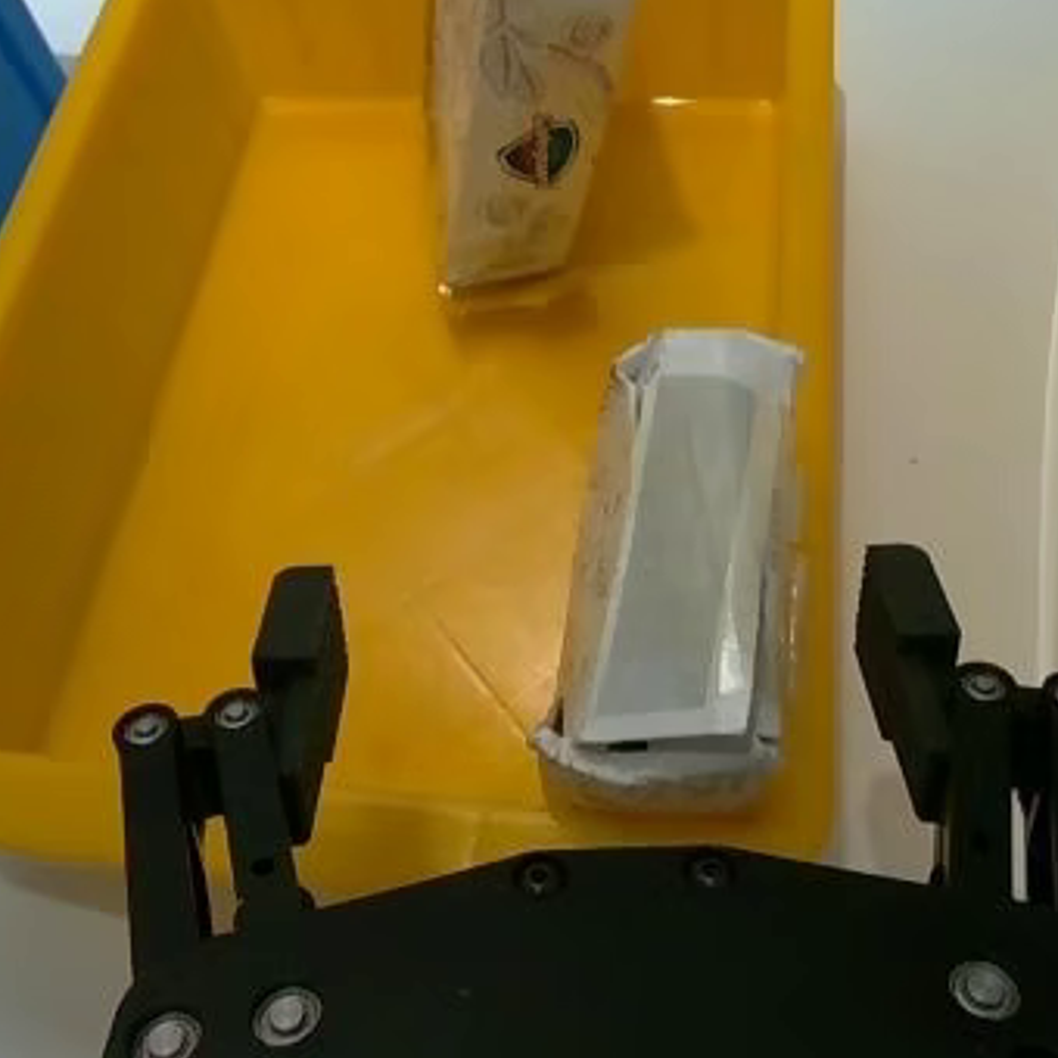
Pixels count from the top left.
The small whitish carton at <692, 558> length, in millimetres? Around 71 mm, longest side.
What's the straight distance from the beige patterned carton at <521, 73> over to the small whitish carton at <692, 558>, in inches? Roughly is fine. Around 5 in, point to point.
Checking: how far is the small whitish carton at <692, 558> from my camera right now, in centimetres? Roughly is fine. Maybe 17 cm.
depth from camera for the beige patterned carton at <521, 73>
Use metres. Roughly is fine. That's 0.26 m.
